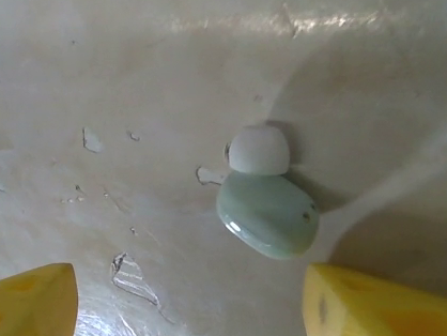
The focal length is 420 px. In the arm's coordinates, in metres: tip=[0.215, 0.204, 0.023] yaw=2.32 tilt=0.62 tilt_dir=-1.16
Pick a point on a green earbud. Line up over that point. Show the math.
Green earbud: at (268, 212)
Where the gripper would land: (221, 255)
Gap right in the picture ~ 0.016 m
Gap up in the picture ~ 0.020 m
Picture right, in the arm's axes = (cos(yaw), sin(yaw)) = (cos(2.32), sin(2.32)) = (-0.681, 0.732)
Picture up, in the arm's axes = (-sin(yaw), cos(yaw)) = (-0.732, -0.681)
Move = gap right * picture right + gap up * picture up = 0.016 * (-0.681, 0.732) + 0.020 * (-0.732, -0.681) = (-0.026, -0.002) m
Target = tip + move = (0.215, 0.204) + (-0.026, -0.002) = (0.189, 0.202) m
Length of the move = sqrt((-0.026)**2 + (-0.002)**2) = 0.026 m
Lined up to begin with (within 0.02 m)? 0.026 >= 0.02, so no
